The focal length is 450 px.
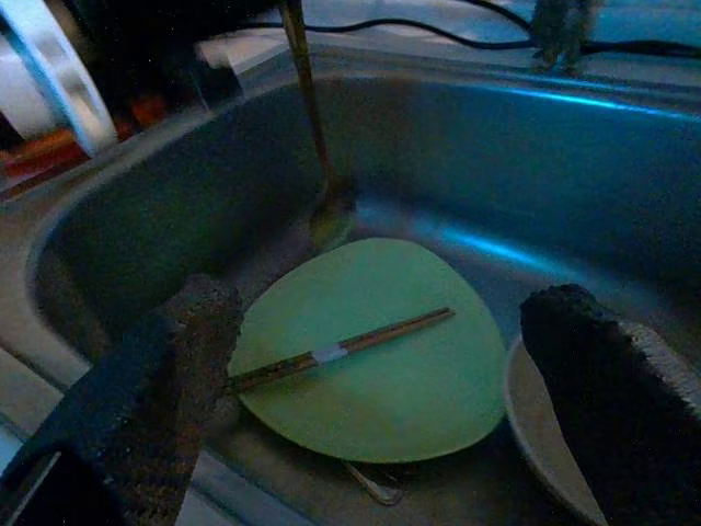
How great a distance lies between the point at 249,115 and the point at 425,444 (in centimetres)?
30.6

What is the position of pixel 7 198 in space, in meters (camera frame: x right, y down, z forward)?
(-0.217, -0.037, 0.278)

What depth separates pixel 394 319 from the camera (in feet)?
1.260

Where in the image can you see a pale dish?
(547, 416)

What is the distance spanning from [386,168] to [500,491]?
30.3 cm

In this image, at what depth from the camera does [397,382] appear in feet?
1.115

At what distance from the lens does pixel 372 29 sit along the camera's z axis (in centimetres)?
47.5

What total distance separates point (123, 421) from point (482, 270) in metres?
0.398

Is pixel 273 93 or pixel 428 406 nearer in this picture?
pixel 428 406

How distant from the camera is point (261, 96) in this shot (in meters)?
0.396

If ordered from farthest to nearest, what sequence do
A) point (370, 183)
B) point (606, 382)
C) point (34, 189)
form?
point (370, 183)
point (34, 189)
point (606, 382)

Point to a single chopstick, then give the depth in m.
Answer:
(338,350), 0.360 m

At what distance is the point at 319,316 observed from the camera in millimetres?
387

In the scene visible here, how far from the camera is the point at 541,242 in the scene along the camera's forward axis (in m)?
0.413

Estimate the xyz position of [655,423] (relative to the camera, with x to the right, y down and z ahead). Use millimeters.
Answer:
(44, 24, 63)

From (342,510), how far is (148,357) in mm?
266

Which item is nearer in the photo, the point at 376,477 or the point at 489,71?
the point at 376,477

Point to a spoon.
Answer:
(319, 152)

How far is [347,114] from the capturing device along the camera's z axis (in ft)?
1.404

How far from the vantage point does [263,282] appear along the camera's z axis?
429 millimetres
